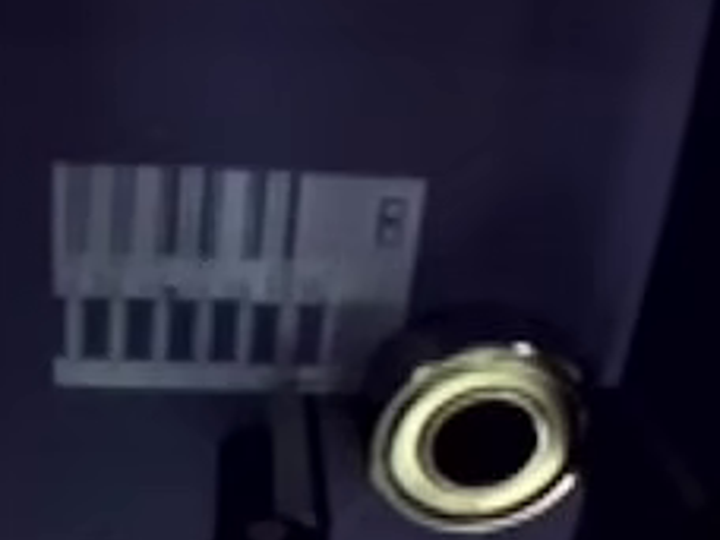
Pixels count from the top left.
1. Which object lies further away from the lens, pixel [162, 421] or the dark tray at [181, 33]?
pixel [162, 421]
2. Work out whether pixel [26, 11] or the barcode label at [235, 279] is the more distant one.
the barcode label at [235, 279]
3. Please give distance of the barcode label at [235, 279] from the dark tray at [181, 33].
about 37 mm
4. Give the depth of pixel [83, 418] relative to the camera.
about 177 mm
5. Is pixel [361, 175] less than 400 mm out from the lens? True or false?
true
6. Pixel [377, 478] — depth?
about 178 mm
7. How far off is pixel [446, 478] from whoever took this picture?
about 178 mm
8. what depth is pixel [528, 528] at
about 200 mm
